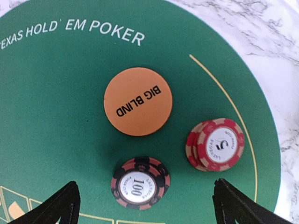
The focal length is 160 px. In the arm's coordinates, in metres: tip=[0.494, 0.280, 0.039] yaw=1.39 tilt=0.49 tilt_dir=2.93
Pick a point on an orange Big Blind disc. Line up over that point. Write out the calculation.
Orange Big Blind disc: pixel (138, 102)
Going straight down, the gripper lands at: (147, 183)
Error right in the picture ≈ -0.005 m
Error up in the picture ≈ 0.059 m
Picture right, in the arm's axes = (cos(yaw), sin(yaw)) = (cos(1.39), sin(1.39)) = (0.180, 0.984)
Picture up, in the arm's axes = (-sin(yaw), cos(yaw)) = (-0.984, 0.180)
Move = error right · picture right + error up · picture up = -0.005 · (0.180, 0.984) + 0.059 · (-0.984, 0.180) = (-0.059, 0.006) m
Goal = tip + move = (0.494, 0.280) + (-0.059, 0.006) = (0.435, 0.286) m
Distance to move = √((-0.059)² + 0.006²) = 0.059 m
Lined up already (within 0.02 m)? 0.059 ≥ 0.02, so no
